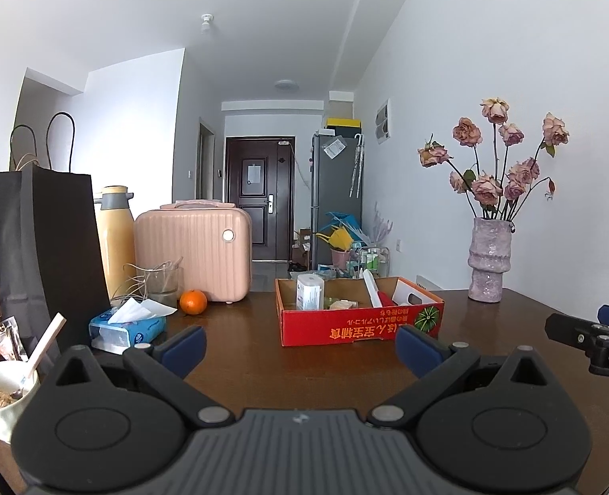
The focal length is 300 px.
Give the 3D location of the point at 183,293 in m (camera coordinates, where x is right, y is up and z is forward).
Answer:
(-0.282, -0.106, 0.653)

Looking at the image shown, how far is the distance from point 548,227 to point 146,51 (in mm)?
3660

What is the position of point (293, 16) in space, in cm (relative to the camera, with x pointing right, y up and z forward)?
(-8.8, 205.7, 206.4)

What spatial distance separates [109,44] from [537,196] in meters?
3.643

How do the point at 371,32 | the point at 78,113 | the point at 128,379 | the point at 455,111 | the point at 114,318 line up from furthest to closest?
the point at 78,113 > the point at 371,32 > the point at 455,111 > the point at 114,318 > the point at 128,379

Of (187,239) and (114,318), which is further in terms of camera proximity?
(187,239)

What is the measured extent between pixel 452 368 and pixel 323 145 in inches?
132.35

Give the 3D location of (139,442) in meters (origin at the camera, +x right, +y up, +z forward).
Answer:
(-0.033, -0.039, 0.043)

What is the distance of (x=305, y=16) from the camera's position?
2058mm

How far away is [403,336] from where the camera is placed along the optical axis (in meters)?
0.126

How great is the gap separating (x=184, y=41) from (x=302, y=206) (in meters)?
3.270

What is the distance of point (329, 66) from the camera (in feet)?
10.162

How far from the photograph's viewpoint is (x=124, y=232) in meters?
0.693

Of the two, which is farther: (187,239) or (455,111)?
(455,111)

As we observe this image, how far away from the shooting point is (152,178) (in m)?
2.711

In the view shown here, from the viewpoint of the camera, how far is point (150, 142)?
2.656 m

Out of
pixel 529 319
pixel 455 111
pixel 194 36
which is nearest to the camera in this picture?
pixel 529 319

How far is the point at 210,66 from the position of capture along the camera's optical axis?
3.057 metres

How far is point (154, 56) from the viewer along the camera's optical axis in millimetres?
2504

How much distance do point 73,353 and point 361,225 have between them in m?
3.364

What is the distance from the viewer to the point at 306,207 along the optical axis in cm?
505.3

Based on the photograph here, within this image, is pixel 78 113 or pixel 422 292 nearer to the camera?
pixel 422 292

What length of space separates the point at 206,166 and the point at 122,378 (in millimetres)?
4441
